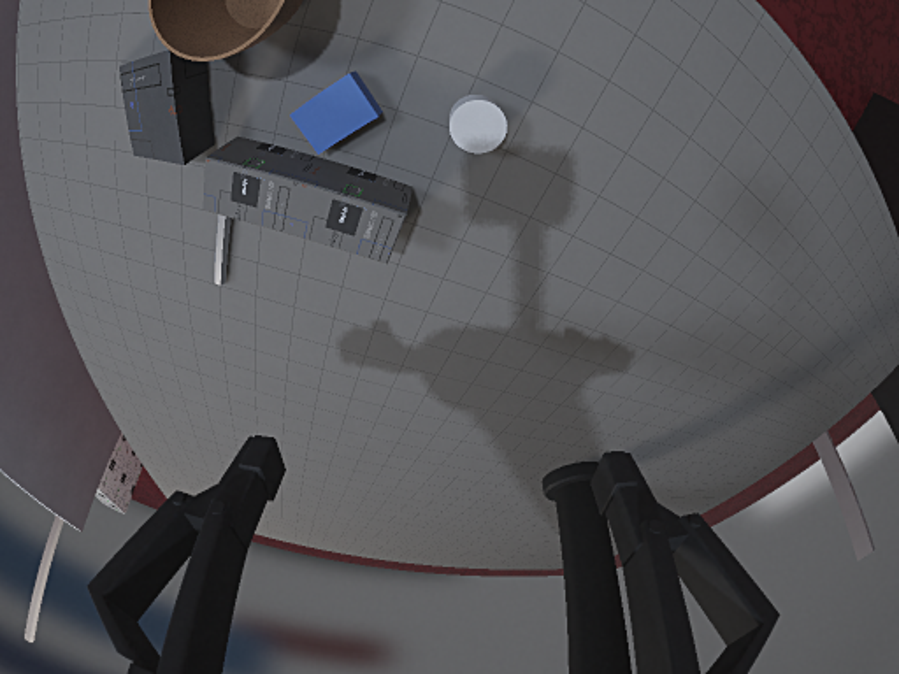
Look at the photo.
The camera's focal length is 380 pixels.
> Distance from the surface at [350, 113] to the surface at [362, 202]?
4.6 cm
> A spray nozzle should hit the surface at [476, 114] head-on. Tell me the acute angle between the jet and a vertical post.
0°
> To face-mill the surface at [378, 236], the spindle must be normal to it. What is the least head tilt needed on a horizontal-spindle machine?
90°
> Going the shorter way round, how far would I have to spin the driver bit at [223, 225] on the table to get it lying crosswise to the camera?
65°
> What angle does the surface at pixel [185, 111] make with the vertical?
2°
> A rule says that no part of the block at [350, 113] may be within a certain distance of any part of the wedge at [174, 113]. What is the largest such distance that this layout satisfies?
5.5 cm
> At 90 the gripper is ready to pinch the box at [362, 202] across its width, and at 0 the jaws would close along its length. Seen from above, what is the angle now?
20°
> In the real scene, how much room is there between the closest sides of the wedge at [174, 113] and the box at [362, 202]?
1.5 cm
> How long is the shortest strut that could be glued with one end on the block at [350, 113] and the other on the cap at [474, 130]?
3.4 cm
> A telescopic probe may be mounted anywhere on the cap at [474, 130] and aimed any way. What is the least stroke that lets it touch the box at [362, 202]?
3.8 cm
